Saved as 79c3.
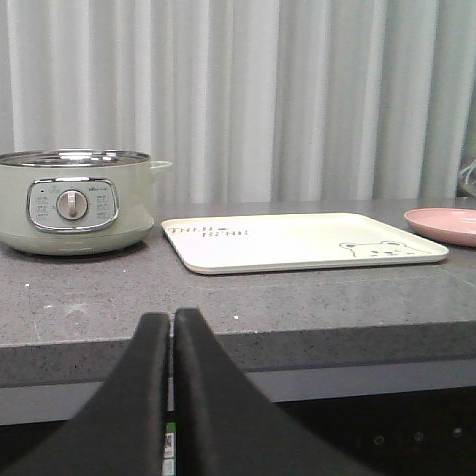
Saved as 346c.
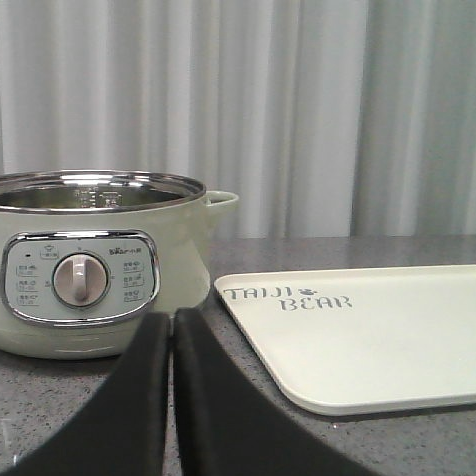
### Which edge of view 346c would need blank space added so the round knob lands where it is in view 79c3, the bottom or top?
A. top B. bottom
B

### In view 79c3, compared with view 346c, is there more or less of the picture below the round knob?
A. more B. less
A

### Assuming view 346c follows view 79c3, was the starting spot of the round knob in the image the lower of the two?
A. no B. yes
A

